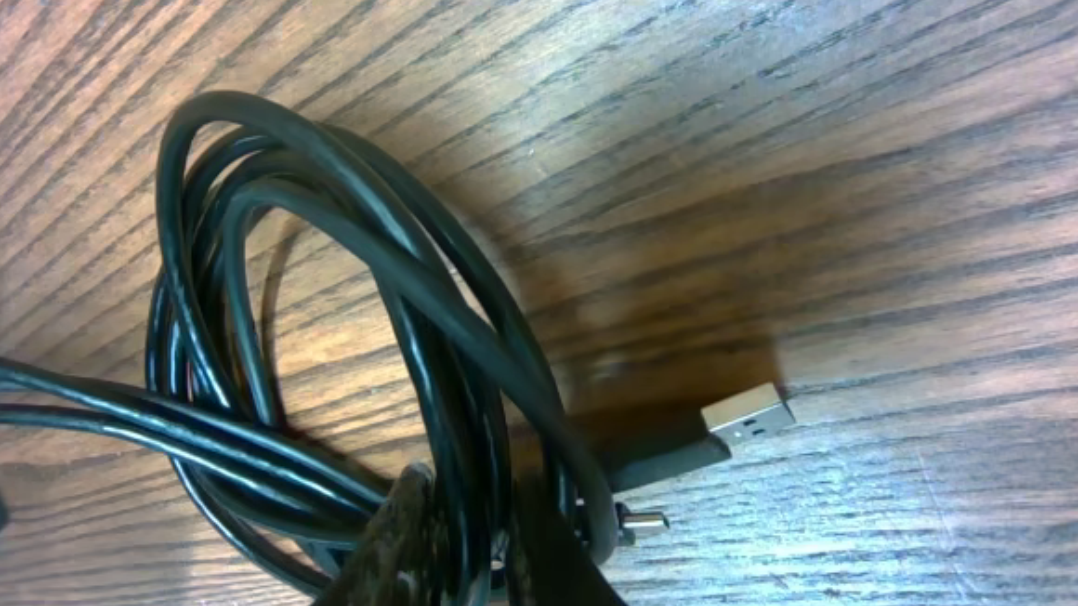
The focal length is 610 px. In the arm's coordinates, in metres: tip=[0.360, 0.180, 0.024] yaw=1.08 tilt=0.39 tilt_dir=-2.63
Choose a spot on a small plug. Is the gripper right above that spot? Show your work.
Small plug: pixel (640, 517)
Going straight down, the gripper lands at: (493, 483)
Error right in the picture ≈ 0.022 m
Error up in the picture ≈ -0.019 m
Picture right, in the arm's axes = (cos(yaw), sin(yaw)) = (cos(1.08), sin(1.08)) = (0.471, 0.882)
Picture up, in the arm's axes = (-sin(yaw), cos(yaw)) = (-0.882, 0.471)
Move = error right · picture right + error up · picture up = 0.022 · (0.471, 0.882) + (-0.019) · (-0.882, 0.471) = (0.027, 0.010) m
Goal = tip + move = (0.360, 0.180) + (0.027, 0.010) = (0.387, 0.190) m
Distance to move = √(0.027² + 0.010²) = 0.029 m
Lined up (within 0.02 m)? 0.029 ≥ 0.02, so no
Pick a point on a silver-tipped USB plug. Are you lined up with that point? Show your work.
Silver-tipped USB plug: pixel (744, 415)
Going straight down, the gripper lands at: (493, 483)
Error right in the picture ≈ 0.039 m
Error up in the picture ≈ 0.008 m
Picture right, in the arm's axes = (cos(yaw), sin(yaw)) = (cos(1.08), sin(1.08)) = (0.471, 0.882)
Picture up, in the arm's axes = (-sin(yaw), cos(yaw)) = (-0.882, 0.471)
Move = error right · picture right + error up · picture up = 0.039 · (0.471, 0.882) + 0.008 · (-0.882, 0.471) = (0.011, 0.038) m
Goal = tip + move = (0.360, 0.180) + (0.011, 0.038) = (0.371, 0.218) m
Distance to move = √(0.011² + 0.038²) = 0.040 m
Lined up (within 0.02 m)? 0.040 ≥ 0.02, so no
